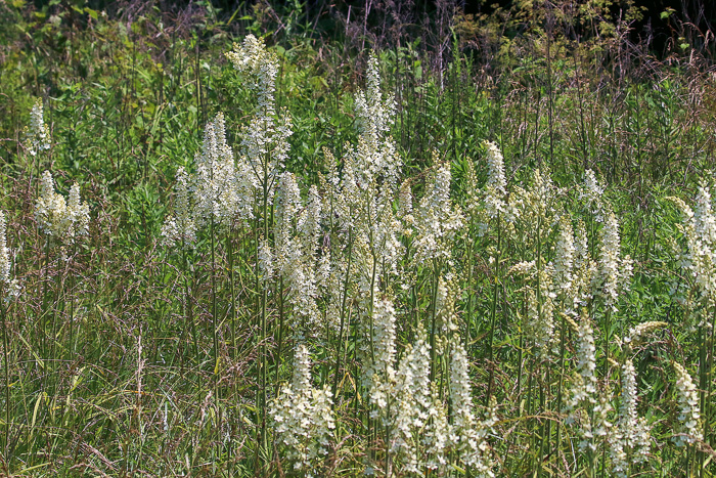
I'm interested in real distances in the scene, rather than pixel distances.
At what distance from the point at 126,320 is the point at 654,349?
266cm

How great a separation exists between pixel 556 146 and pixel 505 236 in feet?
14.7

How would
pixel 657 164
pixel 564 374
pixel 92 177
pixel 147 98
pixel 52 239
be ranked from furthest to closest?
pixel 147 98, pixel 657 164, pixel 92 177, pixel 52 239, pixel 564 374

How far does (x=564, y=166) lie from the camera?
11.5 meters

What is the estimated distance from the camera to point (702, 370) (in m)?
5.48

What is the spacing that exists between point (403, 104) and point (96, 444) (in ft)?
23.1

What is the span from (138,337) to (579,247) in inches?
81.6

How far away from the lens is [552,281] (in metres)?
6.36

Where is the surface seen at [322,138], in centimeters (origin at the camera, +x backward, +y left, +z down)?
(-1191, 28, -79)

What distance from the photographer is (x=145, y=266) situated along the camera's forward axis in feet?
26.4

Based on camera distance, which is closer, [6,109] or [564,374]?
[564,374]

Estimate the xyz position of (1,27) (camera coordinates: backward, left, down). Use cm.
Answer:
(-2083, 491, -292)

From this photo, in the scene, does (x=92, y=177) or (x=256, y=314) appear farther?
(x=92, y=177)

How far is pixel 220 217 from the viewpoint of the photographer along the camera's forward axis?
7766mm

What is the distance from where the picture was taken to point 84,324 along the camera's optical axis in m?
7.86

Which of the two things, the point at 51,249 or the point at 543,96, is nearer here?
the point at 51,249

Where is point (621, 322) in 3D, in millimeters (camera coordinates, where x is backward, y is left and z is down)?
(-7645, -1331, 424)

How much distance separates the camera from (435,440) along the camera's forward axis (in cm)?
449

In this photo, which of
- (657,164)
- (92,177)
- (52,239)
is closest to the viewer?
(52,239)

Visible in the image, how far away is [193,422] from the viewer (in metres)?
6.33

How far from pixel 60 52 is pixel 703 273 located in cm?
1350

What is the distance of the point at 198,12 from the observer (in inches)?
658

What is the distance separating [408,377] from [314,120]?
767 centimetres
